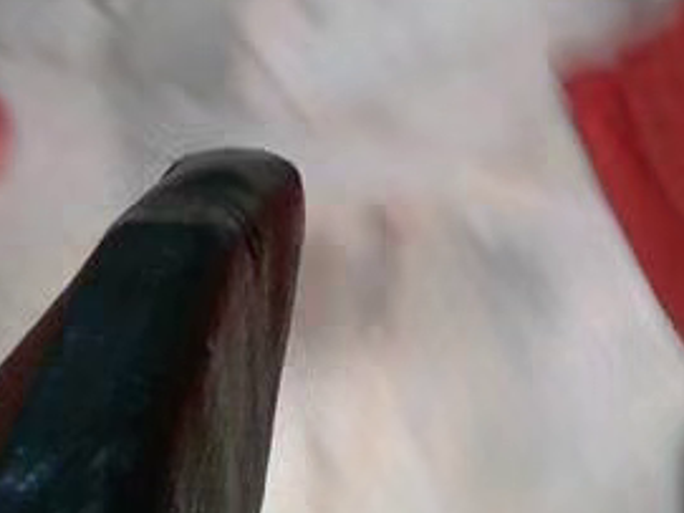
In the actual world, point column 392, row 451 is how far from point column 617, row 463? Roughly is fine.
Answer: 144 millimeters
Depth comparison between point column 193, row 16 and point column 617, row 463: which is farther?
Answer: Point column 193, row 16
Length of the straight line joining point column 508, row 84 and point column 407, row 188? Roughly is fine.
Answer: 97 millimeters
